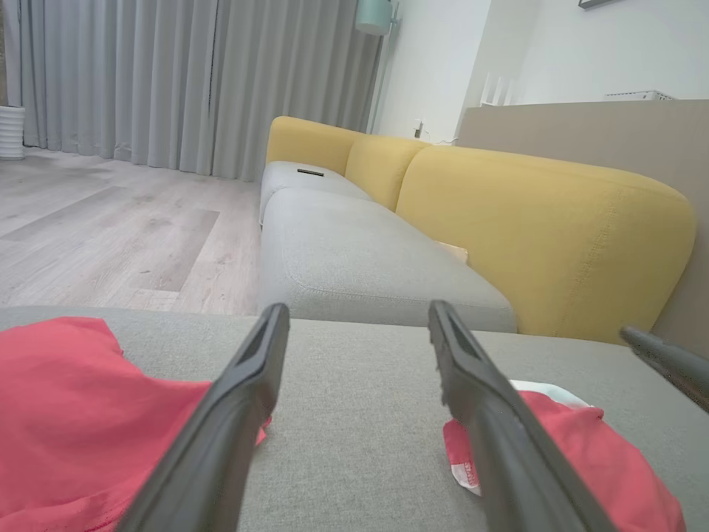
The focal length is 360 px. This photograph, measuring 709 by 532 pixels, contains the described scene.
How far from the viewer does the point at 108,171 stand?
2850mm

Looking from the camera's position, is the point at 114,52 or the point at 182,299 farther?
the point at 114,52

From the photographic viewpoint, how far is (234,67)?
3355 millimetres

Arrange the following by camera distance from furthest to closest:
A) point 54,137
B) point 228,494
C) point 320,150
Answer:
point 54,137 → point 320,150 → point 228,494

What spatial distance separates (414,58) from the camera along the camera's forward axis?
2.683 metres

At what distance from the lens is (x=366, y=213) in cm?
134.1

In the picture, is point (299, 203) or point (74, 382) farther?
point (299, 203)

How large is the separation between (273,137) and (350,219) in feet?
6.562

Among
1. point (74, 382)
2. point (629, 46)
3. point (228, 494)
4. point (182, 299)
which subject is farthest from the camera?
point (629, 46)

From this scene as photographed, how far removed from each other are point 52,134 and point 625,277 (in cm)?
425.4

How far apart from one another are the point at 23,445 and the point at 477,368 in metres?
0.256

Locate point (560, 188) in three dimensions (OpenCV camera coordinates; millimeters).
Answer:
(484, -182, 845)

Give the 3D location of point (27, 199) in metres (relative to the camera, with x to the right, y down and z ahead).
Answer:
(-1.690, -0.344, 1.821)

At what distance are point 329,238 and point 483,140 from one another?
45.74 inches

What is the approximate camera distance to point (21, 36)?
2857 millimetres

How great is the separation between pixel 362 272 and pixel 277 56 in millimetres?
3364

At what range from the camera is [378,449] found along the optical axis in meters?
0.284

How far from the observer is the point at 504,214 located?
1.003 metres

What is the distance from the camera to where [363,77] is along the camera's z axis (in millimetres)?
3635

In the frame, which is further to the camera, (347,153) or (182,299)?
(347,153)

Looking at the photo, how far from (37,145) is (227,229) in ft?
8.415

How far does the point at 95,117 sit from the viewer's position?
3.220m

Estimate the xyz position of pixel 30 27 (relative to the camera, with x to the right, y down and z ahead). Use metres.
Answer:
(-2.661, -1.965, 2.873)
